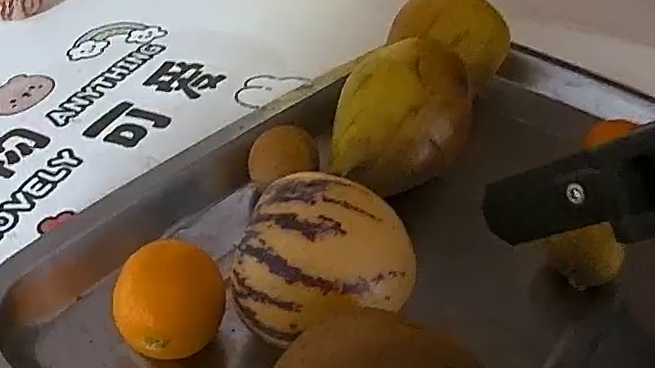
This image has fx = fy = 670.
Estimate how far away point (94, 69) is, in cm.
31.6
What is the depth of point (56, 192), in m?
0.243
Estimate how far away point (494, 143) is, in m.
0.303
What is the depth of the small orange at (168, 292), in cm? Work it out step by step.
Real size ≈ 3.5 cm
Endpoints: (168, 238), (168, 359)
Size in the image = 359 − 238 = 121 px
Distance from the camera = focal length × real size ÷ size in the image = 670 × 3.5 ÷ 121 = 19.4 cm
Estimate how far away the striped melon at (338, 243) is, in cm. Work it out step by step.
Real size ≈ 5.0 cm
Endpoints: (230, 278), (402, 224)
Size in the image = √((402 − 230)² + (278 − 224)²) = 180 px
Distance from the camera = focal length × real size ÷ size in the image = 670 × 5.0 ÷ 180 = 18.6 cm
